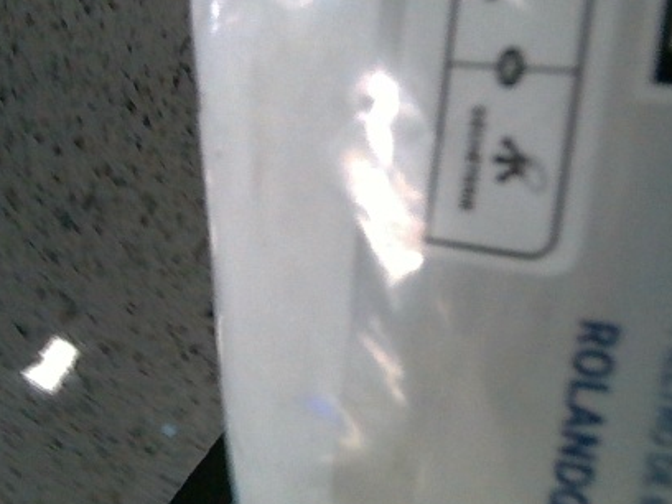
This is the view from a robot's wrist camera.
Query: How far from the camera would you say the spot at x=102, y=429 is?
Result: About 16.3 centimetres
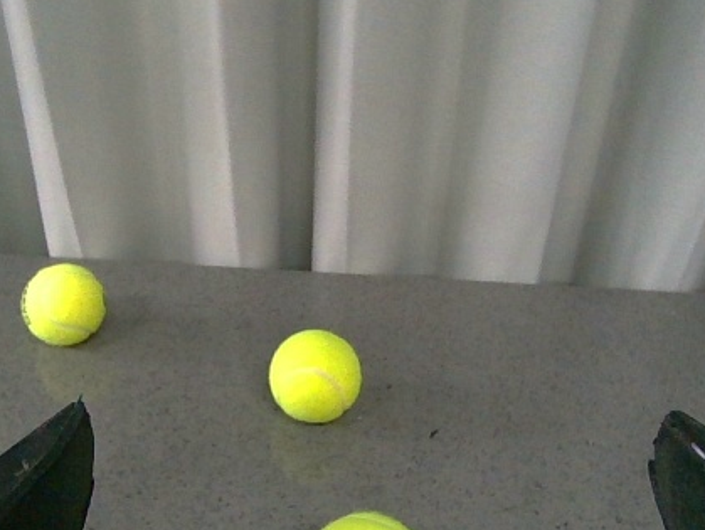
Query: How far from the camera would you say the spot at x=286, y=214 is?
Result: About 69.4 centimetres
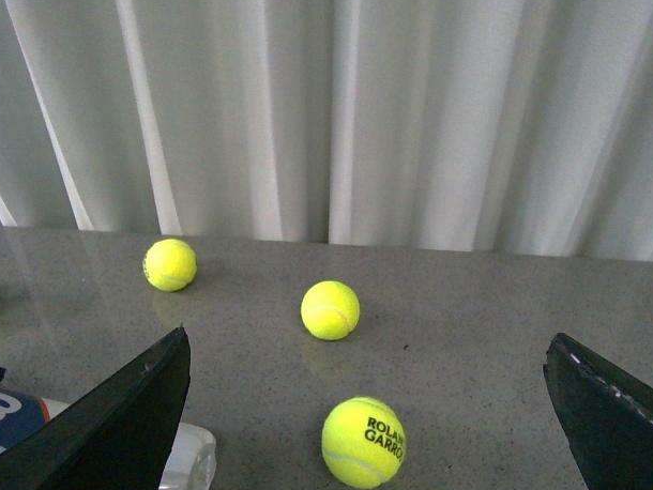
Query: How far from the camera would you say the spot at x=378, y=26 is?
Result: About 52.2 centimetres
